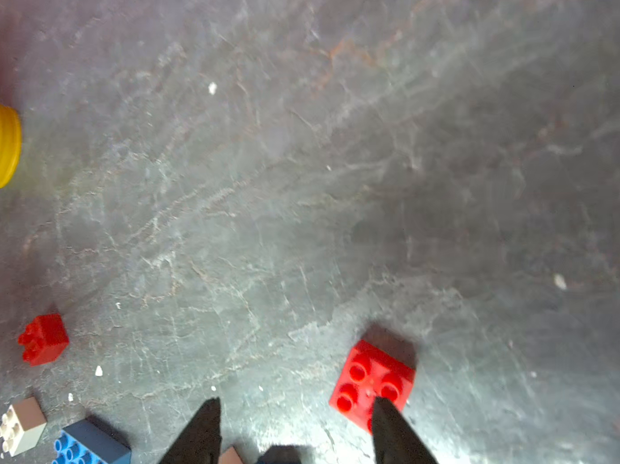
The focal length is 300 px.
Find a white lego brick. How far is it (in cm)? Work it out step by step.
Position in the image: (24, 421)
Edge pixels: (11, 404), (30, 448)
Size in the image = √((30 - 11)² + (448 - 404)²) = 48 px
True size ≈ 4.4 cm
Distance from the camera = focal length · true size / size in the image = 300 · 4.4 / 48 = 27.5 cm
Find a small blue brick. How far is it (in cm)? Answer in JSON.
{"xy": [92, 460], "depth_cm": 23.3}
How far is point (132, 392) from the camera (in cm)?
24.5
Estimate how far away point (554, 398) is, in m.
0.132
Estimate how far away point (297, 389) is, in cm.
18.3
